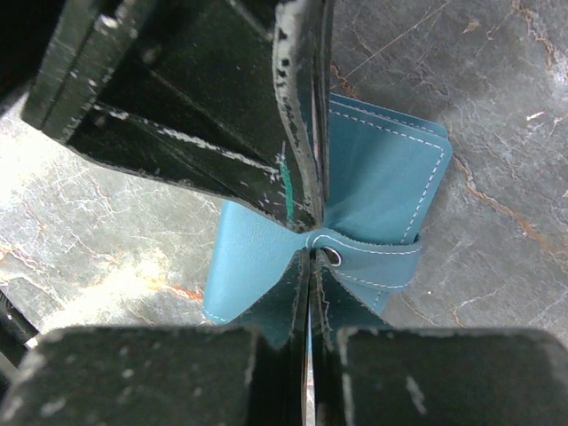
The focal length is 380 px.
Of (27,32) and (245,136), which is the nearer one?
(27,32)

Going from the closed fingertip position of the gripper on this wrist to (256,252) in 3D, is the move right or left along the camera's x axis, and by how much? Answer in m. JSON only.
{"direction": "left", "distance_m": 0.021}

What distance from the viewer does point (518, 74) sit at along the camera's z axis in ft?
0.422

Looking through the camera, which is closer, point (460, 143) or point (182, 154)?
point (182, 154)

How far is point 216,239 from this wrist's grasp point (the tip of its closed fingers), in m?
0.050

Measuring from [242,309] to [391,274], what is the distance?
0.066 meters

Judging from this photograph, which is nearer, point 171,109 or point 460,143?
point 171,109

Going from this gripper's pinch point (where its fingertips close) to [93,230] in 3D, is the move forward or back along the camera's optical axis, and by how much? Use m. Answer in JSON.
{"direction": "forward", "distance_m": 0.042}

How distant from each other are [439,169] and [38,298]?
21.2 centimetres

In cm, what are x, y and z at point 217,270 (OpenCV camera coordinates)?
(-2.8, 2.4, 16.6)

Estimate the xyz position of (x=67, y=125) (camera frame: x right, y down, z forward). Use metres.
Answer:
(-0.047, -0.019, 0.087)

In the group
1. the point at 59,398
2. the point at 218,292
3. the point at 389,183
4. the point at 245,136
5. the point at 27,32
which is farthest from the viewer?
the point at 218,292

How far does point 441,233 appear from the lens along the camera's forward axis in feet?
0.506

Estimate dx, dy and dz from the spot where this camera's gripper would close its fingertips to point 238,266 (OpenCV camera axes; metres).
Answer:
(-0.029, 0.005, 0.014)

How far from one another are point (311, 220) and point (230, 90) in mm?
53

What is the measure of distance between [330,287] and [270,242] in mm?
58

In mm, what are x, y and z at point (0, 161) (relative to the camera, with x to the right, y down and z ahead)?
(-132, -24, 189)

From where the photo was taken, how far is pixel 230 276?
16.5 centimetres

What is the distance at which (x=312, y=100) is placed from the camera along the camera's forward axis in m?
0.087

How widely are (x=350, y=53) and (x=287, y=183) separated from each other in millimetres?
61

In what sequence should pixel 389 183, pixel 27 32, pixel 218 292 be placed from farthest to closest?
pixel 218 292 > pixel 389 183 > pixel 27 32

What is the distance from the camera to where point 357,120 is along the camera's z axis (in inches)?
5.14

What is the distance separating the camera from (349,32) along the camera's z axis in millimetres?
137

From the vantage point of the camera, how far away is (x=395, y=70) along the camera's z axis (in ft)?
0.451

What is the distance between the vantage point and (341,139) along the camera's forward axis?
0.442 ft

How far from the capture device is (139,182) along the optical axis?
0.177 m

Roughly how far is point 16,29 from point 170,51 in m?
0.027
